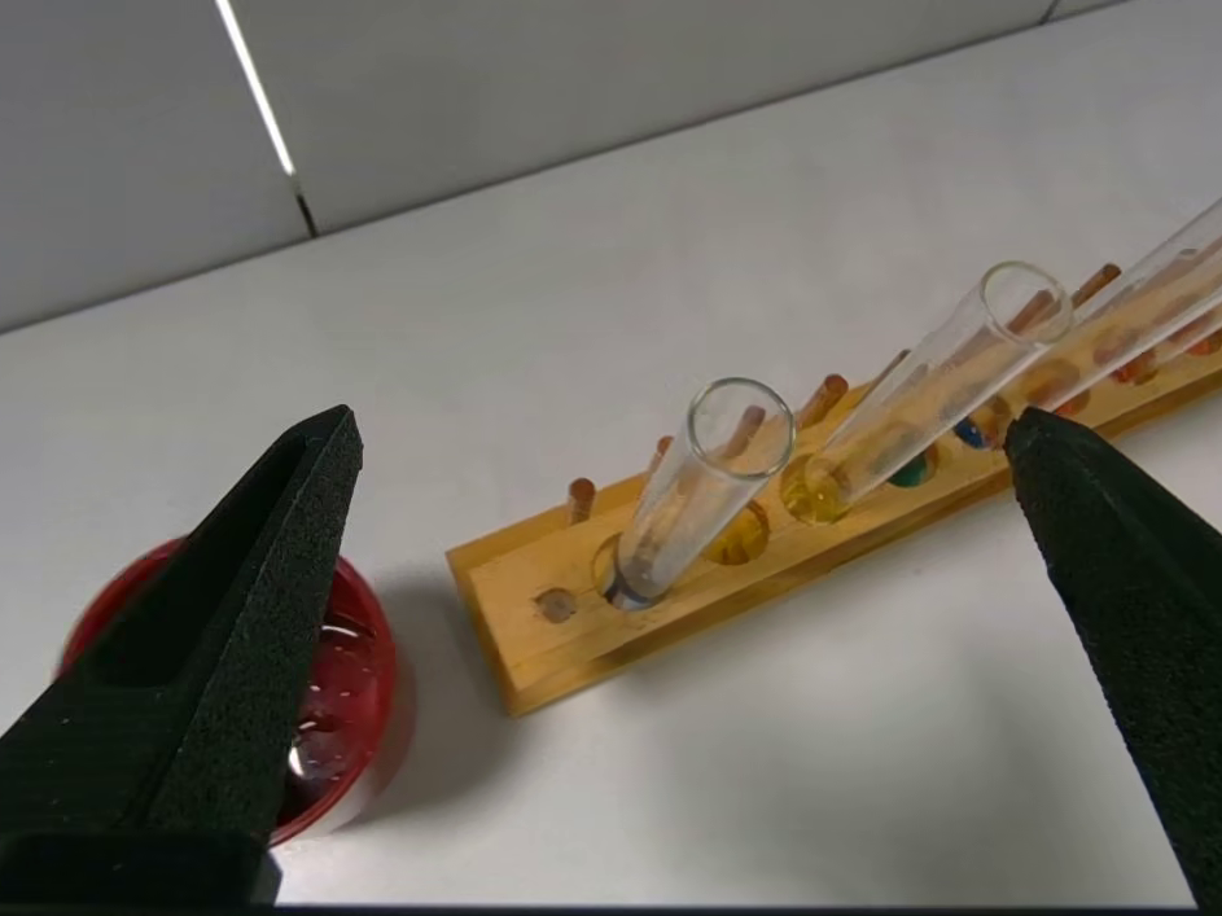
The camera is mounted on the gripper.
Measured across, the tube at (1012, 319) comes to 1.9 centimetres.
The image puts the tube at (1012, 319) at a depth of 15.3 centimetres.
